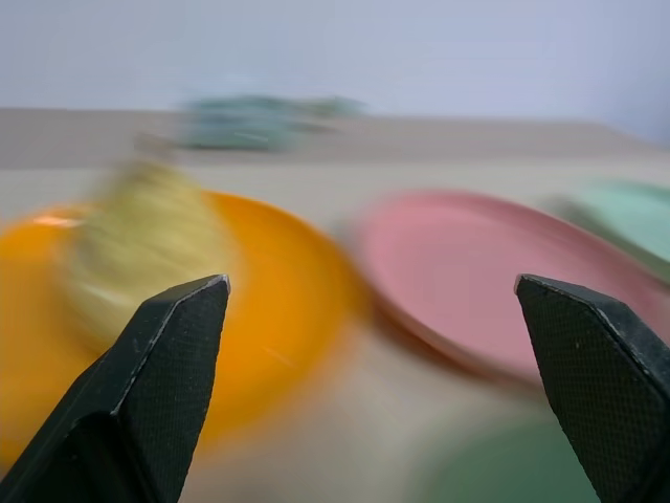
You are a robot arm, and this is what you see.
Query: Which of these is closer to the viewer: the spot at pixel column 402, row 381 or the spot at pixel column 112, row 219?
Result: spot at pixel column 112, row 219
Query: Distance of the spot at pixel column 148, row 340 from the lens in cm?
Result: 6.6
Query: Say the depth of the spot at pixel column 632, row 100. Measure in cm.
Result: 83.5
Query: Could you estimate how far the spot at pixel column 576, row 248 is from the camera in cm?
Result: 30.6
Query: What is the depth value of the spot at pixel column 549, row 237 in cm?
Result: 32.1
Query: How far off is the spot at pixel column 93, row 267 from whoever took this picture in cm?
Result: 15.9
